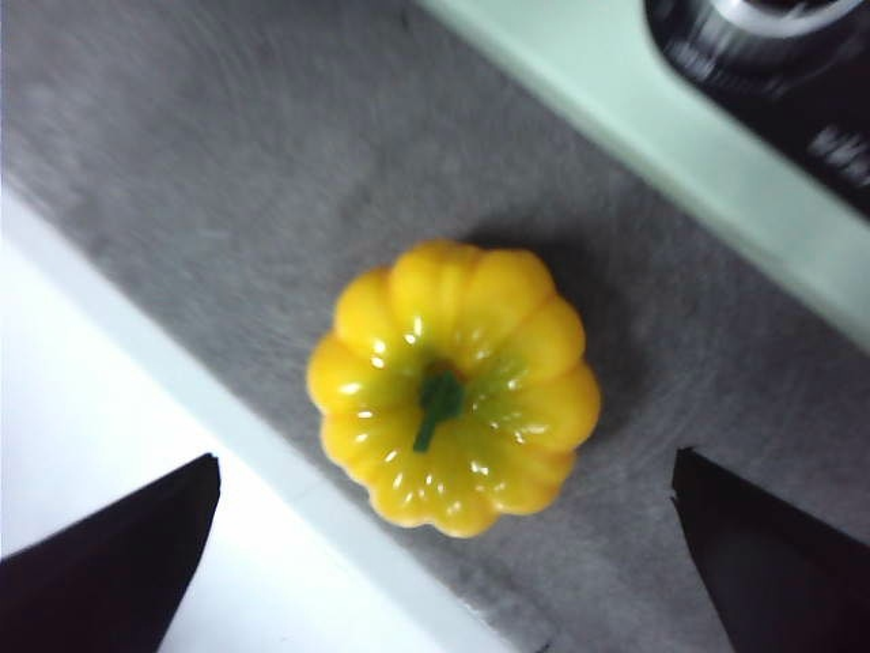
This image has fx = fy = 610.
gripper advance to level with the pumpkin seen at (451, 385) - 1.7 in
